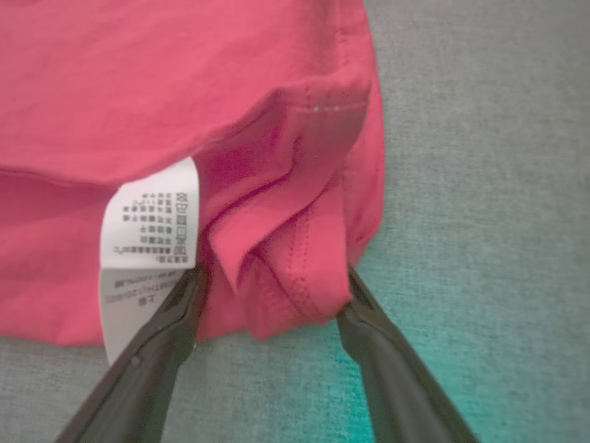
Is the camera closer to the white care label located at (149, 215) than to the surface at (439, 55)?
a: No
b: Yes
b

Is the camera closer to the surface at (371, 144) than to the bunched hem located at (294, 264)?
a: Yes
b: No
b

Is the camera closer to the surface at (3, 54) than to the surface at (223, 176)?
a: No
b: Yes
a

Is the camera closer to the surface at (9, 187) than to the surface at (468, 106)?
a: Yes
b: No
a

